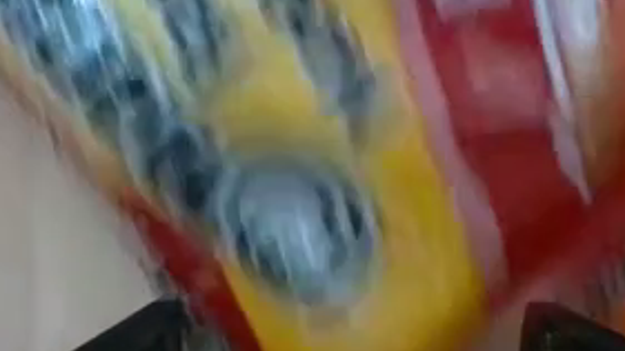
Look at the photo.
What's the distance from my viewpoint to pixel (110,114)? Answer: 3.7 inches.
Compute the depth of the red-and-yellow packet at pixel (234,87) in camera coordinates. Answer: 3.6 inches.
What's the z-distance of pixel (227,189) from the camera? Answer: 3.7 inches.
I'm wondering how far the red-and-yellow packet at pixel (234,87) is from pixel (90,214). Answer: 1.6 inches.
